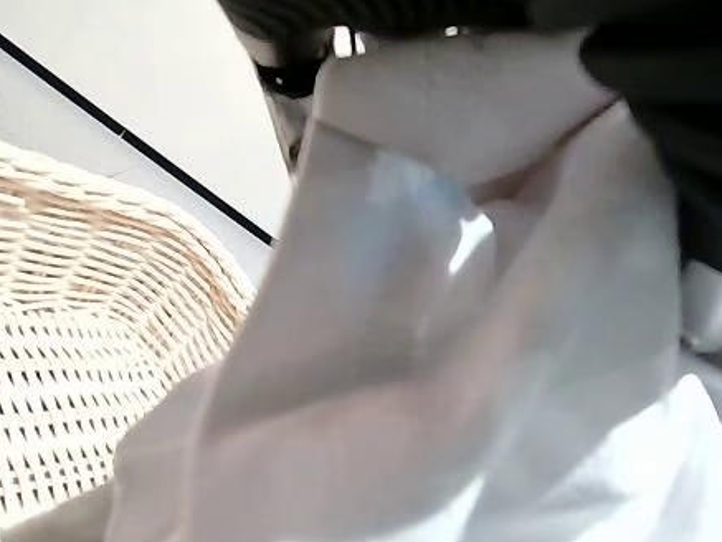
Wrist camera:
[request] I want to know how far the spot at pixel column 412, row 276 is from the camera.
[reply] 0.092 m
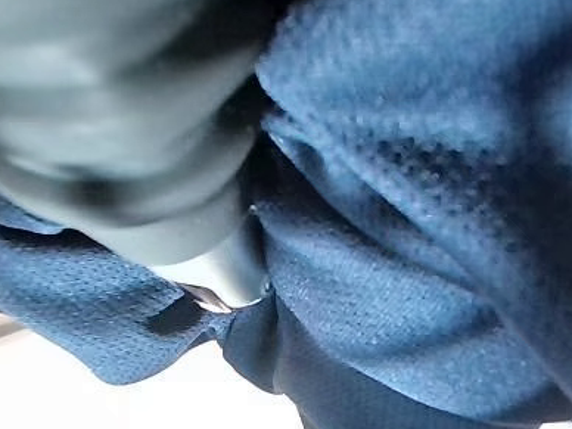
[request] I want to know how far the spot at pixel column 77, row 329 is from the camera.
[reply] 0.097 m
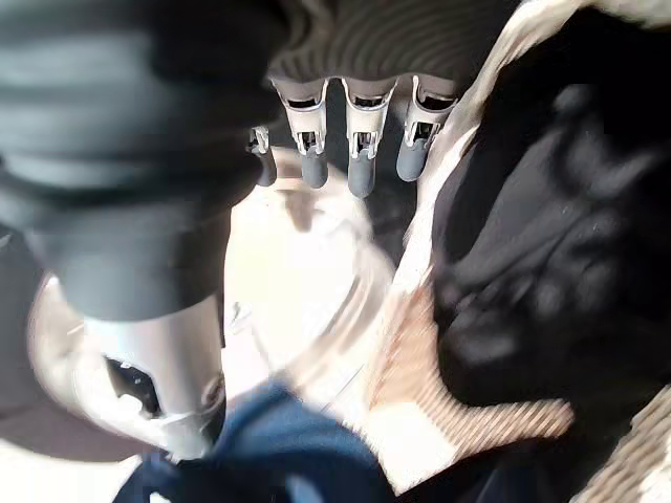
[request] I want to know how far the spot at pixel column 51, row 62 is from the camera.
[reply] 0.044 m
